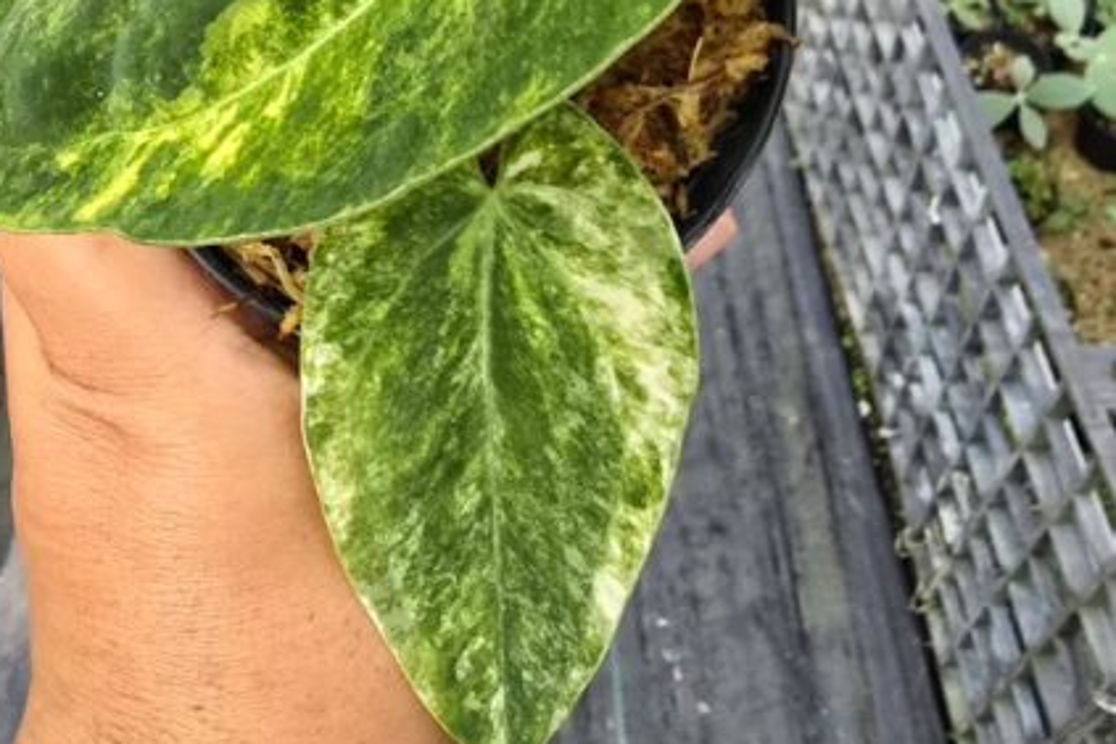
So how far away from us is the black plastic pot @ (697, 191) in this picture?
405 millimeters
